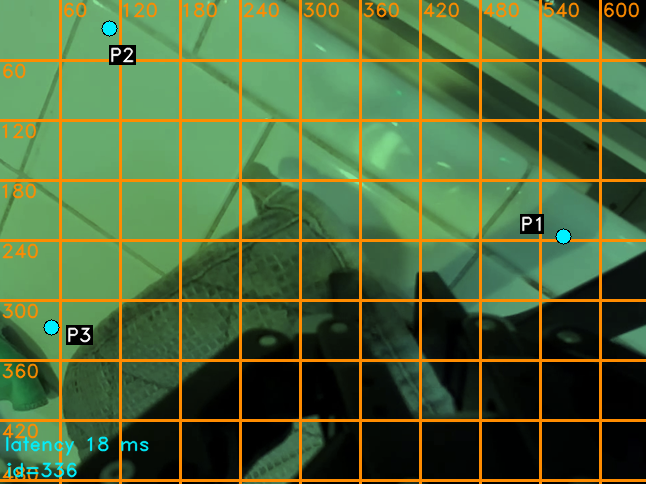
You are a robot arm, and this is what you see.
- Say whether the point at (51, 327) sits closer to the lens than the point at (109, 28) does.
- nope
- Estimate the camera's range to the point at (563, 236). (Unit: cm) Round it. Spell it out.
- twenty-two centimetres
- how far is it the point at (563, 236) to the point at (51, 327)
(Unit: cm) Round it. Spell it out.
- twenty-eight centimetres
